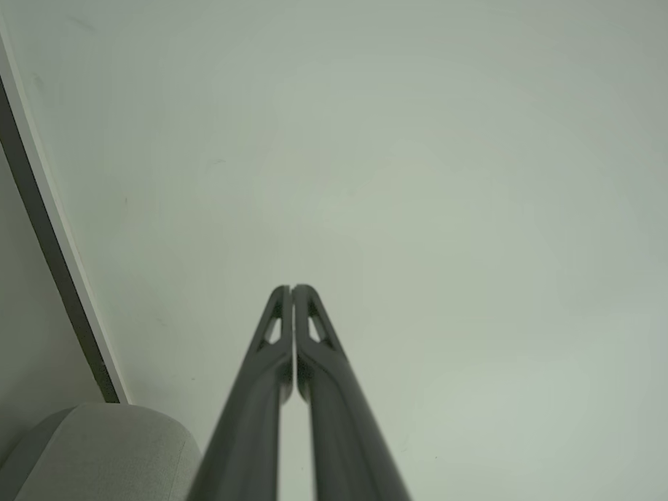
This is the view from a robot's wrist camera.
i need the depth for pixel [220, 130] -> 22.5 in
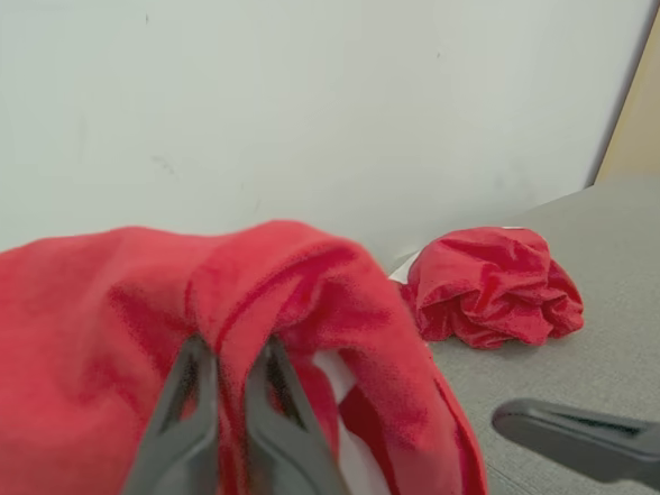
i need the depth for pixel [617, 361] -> 21.2 in
